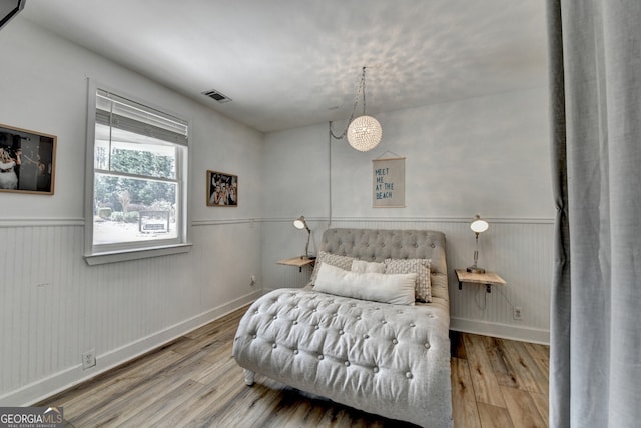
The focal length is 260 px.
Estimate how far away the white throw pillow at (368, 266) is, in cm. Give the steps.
Endpoints: (351, 265), (385, 269)
True size ≈ 33.6 cm
Size in the image = √((385 - 351)² + (269 - 265)²) = 34 px
Depth = focal length · true size / size in the image = 260 · 33.6 / 34 = 256.9 cm
